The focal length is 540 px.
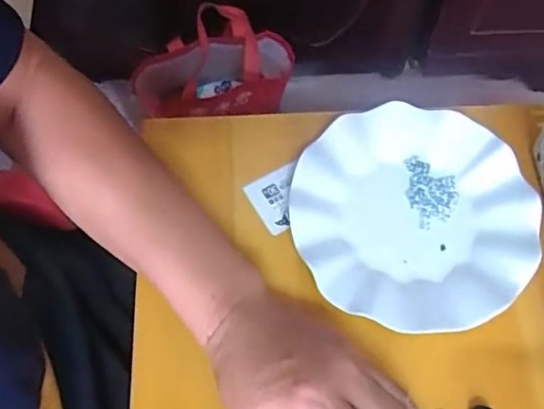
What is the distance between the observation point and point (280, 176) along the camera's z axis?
0.440m

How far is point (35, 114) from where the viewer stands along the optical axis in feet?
1.167

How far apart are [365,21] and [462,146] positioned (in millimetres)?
788

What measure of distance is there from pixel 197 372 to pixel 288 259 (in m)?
0.105

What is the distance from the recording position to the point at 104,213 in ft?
1.196

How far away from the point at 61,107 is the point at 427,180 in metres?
0.279

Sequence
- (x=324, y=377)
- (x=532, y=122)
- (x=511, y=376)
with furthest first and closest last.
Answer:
1. (x=532, y=122)
2. (x=511, y=376)
3. (x=324, y=377)

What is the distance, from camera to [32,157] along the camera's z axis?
14.43 inches

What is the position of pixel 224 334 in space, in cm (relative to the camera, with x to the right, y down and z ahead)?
(-2.9, 8.1, 33.5)

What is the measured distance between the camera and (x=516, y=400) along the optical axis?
0.369 metres

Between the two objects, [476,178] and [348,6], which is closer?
[476,178]

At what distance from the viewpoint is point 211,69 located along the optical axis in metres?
0.940

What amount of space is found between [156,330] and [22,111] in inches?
6.79

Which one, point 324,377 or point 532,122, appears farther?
point 532,122

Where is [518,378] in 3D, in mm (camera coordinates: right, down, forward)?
(170, 120, 373)

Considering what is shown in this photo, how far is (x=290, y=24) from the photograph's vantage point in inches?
37.50

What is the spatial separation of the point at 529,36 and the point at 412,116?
63.7 centimetres

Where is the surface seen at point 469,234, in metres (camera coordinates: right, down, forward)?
(0.152, 0.023, 0.414)

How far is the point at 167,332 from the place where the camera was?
1.256 ft

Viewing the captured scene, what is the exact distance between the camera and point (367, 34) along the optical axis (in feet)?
3.769

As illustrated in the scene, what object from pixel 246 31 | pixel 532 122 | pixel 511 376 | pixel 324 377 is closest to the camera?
pixel 324 377

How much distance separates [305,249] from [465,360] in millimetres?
136

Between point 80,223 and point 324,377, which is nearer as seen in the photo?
point 324,377
